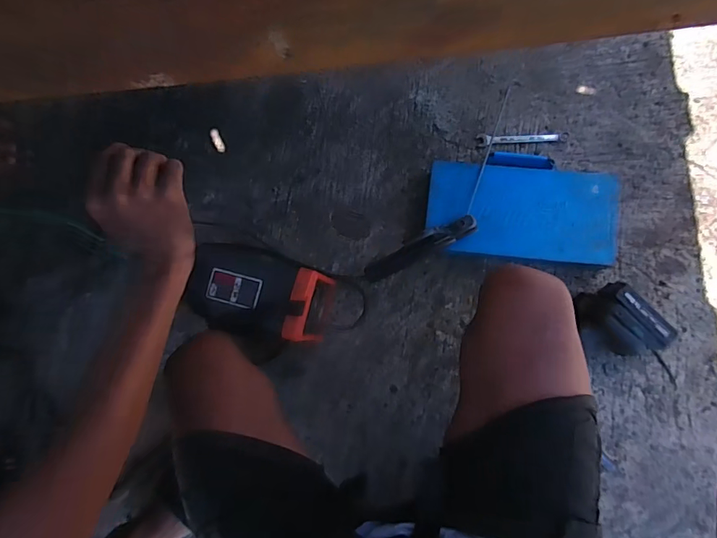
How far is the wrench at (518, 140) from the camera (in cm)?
78.4
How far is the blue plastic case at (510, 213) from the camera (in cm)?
75.0
